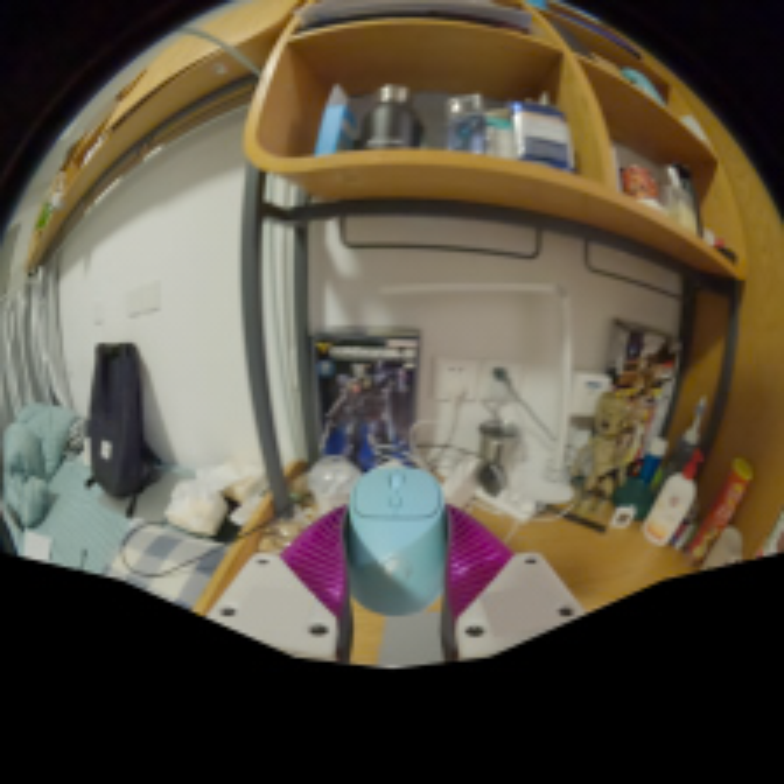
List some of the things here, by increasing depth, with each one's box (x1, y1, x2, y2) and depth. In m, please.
1. gold robot figurine: [570, 392, 640, 514], 0.494 m
2. white desk lamp: [382, 284, 574, 504], 0.568 m

